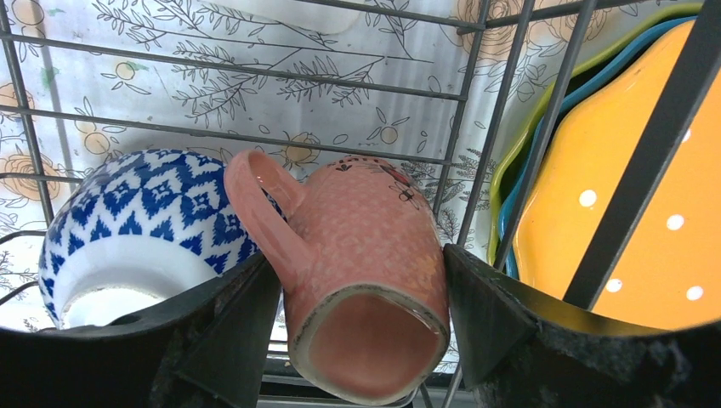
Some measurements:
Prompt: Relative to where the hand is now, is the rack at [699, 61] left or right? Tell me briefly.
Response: Confirmed: right.

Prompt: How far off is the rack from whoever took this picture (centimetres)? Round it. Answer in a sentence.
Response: The depth is 7 cm.

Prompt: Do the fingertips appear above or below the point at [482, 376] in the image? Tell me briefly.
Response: In the image, the fingertips are above the point at [482, 376].

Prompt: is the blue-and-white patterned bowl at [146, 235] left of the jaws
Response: Yes.

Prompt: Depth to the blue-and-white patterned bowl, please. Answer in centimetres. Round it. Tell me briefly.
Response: Roughly 14 cm from the viewpoint.

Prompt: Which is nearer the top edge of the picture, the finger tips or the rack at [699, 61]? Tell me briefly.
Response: The rack at [699, 61] is closer to the top edge than the finger tips.

